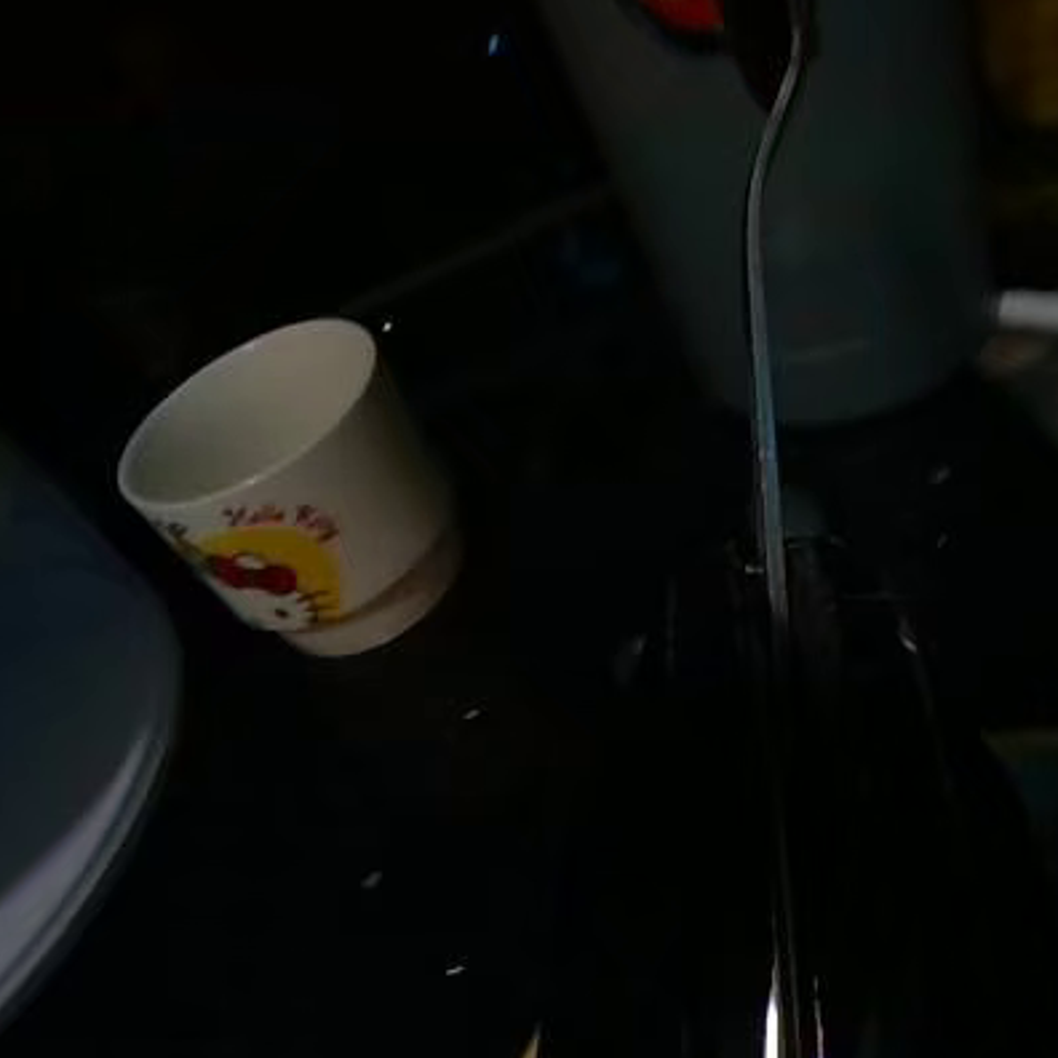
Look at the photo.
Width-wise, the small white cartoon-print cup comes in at 2.9 inches.
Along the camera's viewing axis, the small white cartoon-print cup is 11.8 inches out.
